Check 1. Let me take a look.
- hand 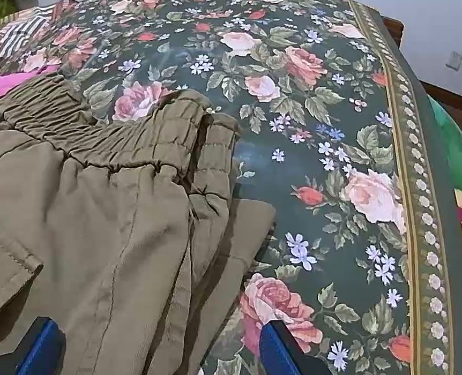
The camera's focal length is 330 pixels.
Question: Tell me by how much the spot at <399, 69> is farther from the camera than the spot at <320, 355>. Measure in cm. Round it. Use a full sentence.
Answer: The range offset of the spot at <399, 69> beyond the spot at <320, 355> is 21cm.

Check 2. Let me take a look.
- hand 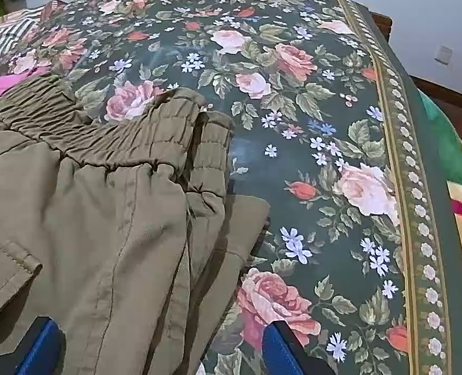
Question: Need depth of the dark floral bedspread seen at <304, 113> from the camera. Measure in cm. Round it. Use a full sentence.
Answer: From the viewpoint of this photo, the dark floral bedspread seen at <304, 113> is 30cm away.

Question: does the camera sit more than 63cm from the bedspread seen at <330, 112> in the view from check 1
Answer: no

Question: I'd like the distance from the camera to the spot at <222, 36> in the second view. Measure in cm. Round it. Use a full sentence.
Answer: The spot at <222, 36> in the second view appears at a camera distance of 34cm.

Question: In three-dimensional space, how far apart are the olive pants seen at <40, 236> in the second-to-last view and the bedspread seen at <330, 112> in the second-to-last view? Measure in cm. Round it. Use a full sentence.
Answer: The segment joining the olive pants seen at <40, 236> in the second-to-last view and the bedspread seen at <330, 112> in the second-to-last view has a length of 27cm.

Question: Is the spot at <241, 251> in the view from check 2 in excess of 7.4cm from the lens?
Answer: yes

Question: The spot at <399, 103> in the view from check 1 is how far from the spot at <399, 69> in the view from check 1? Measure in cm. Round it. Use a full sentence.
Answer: Measured in 3D, the distance from the spot at <399, 69> in the view from check 1 to the spot at <399, 103> in the view from check 1 is 8cm.

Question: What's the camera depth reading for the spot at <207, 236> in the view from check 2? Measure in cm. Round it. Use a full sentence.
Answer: Relative to the camera, the spot at <207, 236> in the view from check 2 sits at a depth of 16cm.

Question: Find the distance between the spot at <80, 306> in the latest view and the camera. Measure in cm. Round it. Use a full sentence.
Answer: The spot at <80, 306> in the latest view sits 11cm from the camera.

